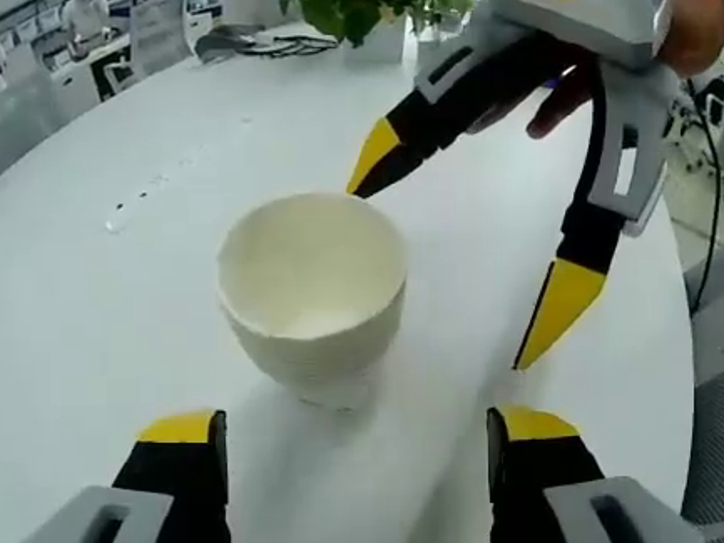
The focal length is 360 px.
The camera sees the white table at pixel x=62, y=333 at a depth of 23.3cm.
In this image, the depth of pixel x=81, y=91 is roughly 160.6cm.
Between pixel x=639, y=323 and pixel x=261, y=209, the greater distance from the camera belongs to pixel x=639, y=323.
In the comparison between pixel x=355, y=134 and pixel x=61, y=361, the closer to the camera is pixel x=61, y=361.
